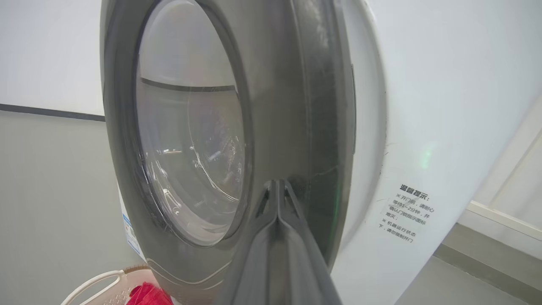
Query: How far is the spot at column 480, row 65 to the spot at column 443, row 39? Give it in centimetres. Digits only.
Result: 3.0
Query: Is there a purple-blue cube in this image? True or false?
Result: false
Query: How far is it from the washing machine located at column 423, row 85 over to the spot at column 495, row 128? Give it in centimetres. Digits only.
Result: 5.5
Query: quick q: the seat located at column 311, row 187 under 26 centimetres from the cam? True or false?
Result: no seat in view
